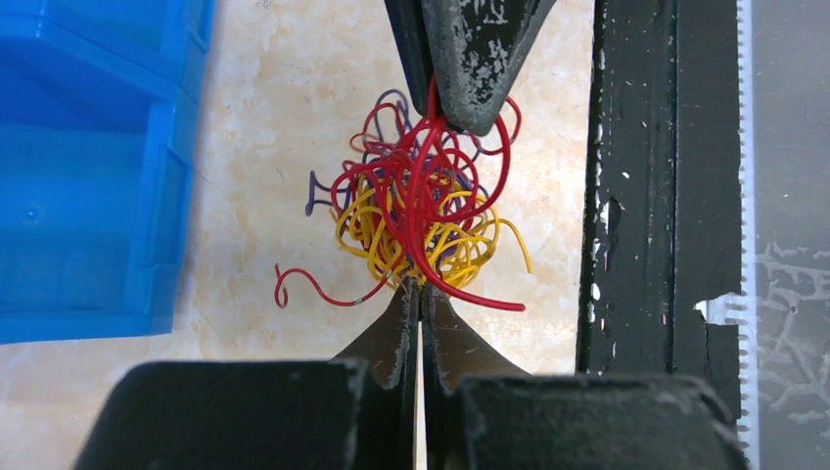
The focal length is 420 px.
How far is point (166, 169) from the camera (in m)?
0.25
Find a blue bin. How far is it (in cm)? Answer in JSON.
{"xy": [99, 117], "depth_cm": 27.8}
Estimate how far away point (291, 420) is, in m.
0.03
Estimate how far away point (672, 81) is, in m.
0.34
